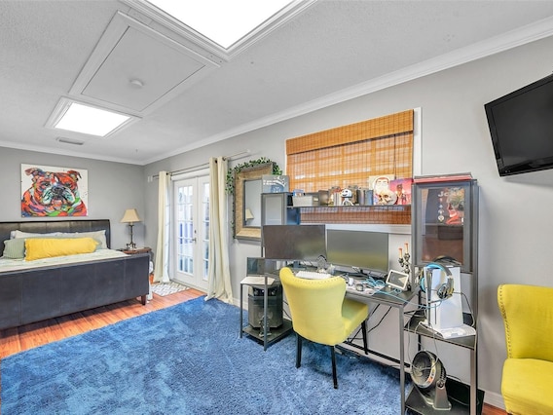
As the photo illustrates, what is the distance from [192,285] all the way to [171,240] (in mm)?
1050

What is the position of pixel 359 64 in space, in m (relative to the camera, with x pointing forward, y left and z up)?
(2.07, -0.67, 1.14)

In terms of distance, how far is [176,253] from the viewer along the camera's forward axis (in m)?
5.10

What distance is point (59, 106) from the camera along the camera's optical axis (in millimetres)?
2813

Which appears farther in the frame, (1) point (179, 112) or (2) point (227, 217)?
(2) point (227, 217)

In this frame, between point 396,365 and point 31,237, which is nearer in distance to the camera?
point 396,365

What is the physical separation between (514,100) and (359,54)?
1023 mm

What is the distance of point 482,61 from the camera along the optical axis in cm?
183

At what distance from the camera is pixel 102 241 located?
4.84m

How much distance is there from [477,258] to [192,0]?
7.67 feet

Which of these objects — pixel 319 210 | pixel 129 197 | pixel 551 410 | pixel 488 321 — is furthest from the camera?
pixel 129 197

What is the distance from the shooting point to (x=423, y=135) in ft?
6.88

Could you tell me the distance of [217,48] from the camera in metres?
1.84

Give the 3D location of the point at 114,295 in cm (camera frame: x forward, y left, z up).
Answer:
(353, 218, -119)

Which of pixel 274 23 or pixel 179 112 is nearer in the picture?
pixel 274 23

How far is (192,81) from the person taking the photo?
228cm

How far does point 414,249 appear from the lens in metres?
1.91

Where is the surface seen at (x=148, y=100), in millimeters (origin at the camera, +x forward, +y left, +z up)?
(2678, 1307, 1090)

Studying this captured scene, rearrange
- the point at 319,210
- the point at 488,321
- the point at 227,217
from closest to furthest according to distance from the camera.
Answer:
the point at 488,321, the point at 319,210, the point at 227,217

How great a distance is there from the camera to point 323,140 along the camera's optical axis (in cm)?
269

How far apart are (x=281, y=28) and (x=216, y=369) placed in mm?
2635

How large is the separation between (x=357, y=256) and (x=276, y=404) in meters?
1.29

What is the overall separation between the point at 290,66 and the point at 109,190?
490 centimetres
